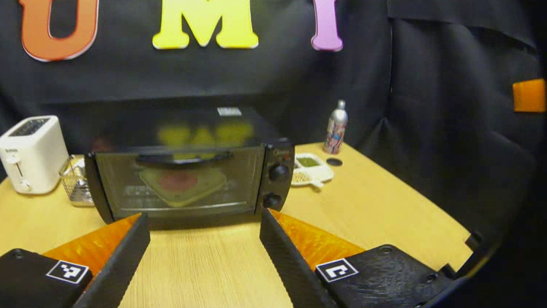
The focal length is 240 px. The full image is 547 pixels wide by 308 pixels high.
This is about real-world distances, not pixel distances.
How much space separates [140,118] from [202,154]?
19.1 centimetres

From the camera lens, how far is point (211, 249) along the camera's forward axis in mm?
364

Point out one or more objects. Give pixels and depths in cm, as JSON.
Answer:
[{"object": "electric oven", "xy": [189, 183], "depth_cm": 34.4}]

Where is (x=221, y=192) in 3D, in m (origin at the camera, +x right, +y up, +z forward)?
(-0.082, -0.072, 0.371)

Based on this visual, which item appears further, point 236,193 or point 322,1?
point 322,1

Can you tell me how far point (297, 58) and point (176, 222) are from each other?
27.38 inches

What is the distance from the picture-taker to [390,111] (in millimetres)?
1051

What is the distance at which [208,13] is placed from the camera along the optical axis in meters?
0.567

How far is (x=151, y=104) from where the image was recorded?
593 millimetres

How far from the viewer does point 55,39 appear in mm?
363

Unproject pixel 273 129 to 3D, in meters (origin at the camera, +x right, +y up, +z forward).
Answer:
(0.000, 0.049, 0.410)

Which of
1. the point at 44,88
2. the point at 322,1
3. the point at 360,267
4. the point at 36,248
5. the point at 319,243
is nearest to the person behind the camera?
the point at 360,267

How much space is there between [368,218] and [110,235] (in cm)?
50.0

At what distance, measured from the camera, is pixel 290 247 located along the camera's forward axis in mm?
113

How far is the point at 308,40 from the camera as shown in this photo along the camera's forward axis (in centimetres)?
75.0

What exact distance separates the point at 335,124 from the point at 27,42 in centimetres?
99.9

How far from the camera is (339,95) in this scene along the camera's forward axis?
92.0 centimetres

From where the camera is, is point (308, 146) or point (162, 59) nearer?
point (162, 59)
